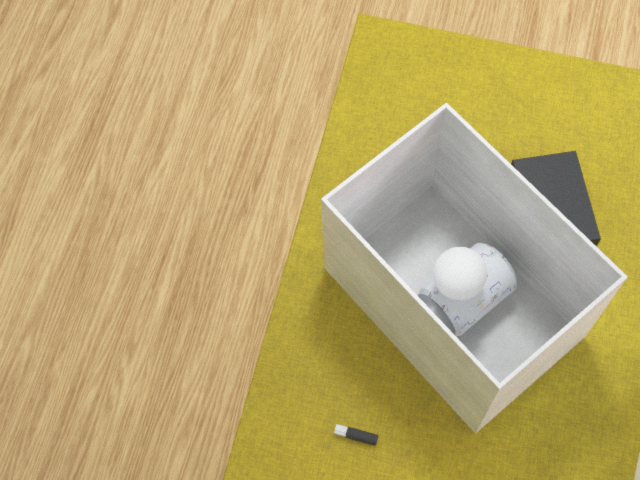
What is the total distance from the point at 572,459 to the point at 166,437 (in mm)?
1124

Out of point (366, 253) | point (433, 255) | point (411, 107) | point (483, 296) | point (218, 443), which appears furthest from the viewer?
point (218, 443)

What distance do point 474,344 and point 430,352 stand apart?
13.4 cm

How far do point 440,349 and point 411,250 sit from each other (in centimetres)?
24.1

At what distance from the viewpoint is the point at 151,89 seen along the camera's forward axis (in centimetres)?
254.5

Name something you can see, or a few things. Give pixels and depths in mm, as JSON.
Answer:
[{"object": "plug", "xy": [356, 434], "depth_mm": 1300}]

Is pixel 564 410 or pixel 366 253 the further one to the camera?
pixel 564 410

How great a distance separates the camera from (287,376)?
1344 millimetres

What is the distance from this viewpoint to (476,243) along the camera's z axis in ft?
4.440

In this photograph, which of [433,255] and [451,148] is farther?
[433,255]

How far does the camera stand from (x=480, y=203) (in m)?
1.348

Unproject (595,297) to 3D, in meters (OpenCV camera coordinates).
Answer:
(0.336, 0.070, 1.246)

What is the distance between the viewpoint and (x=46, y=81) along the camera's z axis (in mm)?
2561

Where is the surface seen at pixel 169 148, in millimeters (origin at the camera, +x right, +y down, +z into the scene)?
(-365, -222, 2478)

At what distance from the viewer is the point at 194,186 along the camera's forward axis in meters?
2.437

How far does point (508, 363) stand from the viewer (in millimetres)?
1342

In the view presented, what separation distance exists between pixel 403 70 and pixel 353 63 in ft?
0.248

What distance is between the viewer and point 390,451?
1303 mm
